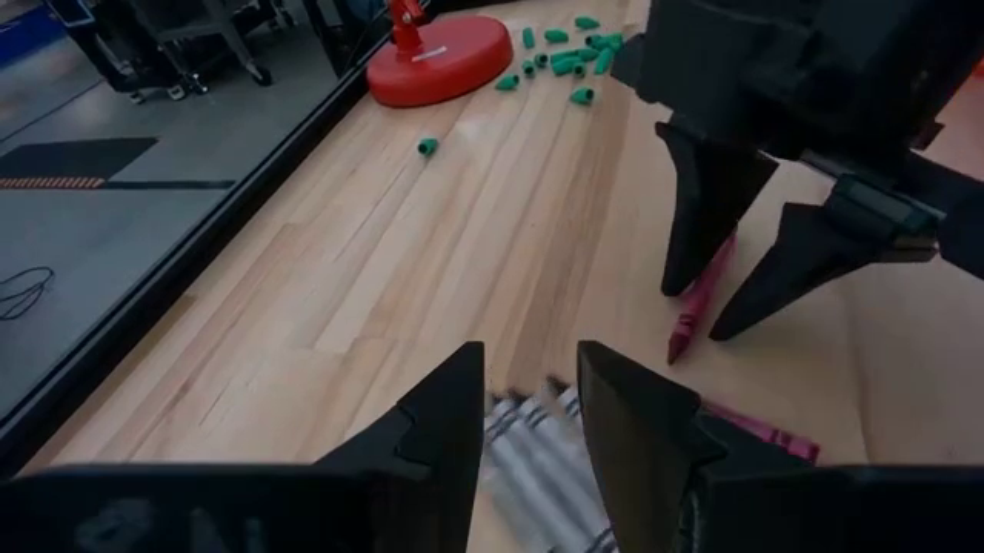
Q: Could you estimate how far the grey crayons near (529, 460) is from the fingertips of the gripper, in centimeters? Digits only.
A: 10.5
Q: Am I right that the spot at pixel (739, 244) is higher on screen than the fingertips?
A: yes
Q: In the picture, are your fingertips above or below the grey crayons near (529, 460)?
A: above
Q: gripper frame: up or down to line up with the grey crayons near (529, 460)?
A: down
